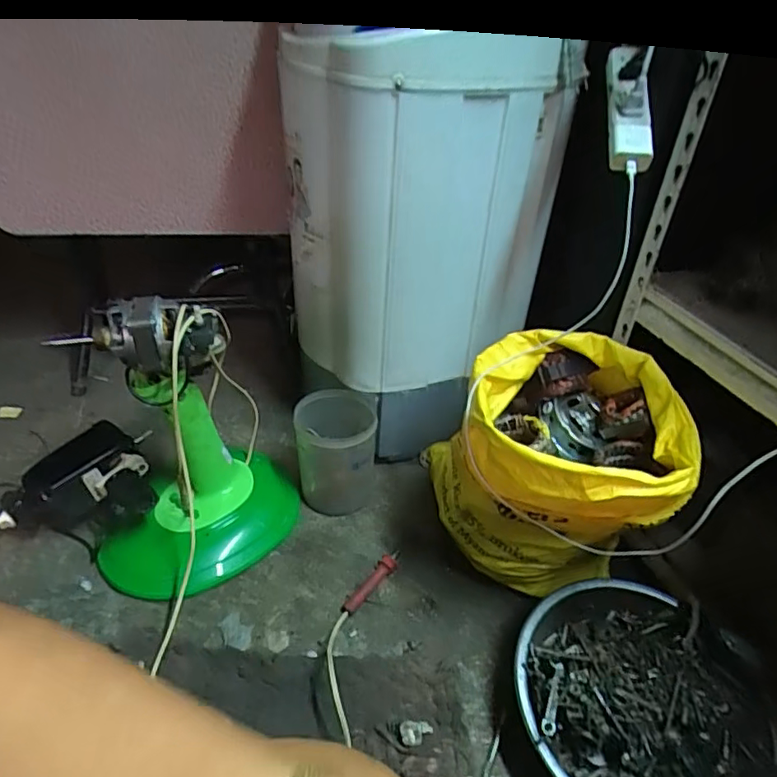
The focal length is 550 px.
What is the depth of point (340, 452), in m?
0.900
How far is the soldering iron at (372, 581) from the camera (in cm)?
85.8
